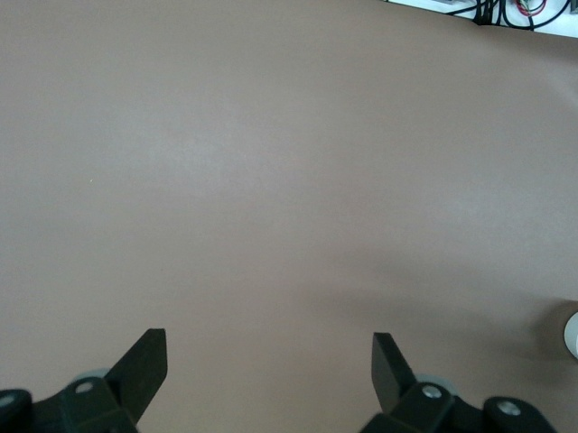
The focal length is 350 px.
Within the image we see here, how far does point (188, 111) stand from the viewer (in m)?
0.626

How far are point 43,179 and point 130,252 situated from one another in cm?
21.0

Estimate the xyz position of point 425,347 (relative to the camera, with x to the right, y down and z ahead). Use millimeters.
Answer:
(242, 230, 628)

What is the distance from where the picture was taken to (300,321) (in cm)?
63.3

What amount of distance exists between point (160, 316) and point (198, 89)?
1.372 feet

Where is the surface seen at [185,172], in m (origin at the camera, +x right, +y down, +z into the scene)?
(-0.192, -0.086, 0.631)

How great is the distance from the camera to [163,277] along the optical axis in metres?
0.639

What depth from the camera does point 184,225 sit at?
0.635 meters

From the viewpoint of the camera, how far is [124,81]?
0.628 meters

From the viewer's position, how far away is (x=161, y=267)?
639mm

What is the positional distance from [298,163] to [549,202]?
1.476ft

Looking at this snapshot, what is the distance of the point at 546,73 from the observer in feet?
1.986

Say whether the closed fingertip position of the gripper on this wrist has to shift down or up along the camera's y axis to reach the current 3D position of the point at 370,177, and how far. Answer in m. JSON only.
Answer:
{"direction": "up", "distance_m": 0.139}

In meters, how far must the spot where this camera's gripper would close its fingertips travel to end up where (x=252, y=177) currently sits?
0.487

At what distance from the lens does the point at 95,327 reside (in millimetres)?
647

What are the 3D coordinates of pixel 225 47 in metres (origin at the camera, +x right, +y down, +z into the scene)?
(-0.118, -0.309, 0.620)

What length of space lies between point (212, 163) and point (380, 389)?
551mm

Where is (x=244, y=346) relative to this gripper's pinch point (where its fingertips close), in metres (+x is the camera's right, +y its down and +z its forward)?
(-0.077, 0.169, 0.475)

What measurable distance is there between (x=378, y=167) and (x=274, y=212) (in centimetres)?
20.3

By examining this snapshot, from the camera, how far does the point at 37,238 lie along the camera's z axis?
64.4 centimetres

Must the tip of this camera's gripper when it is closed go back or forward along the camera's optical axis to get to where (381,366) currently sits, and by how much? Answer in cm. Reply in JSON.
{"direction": "back", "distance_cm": 2.8}

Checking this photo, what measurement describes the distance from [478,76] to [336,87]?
0.249m
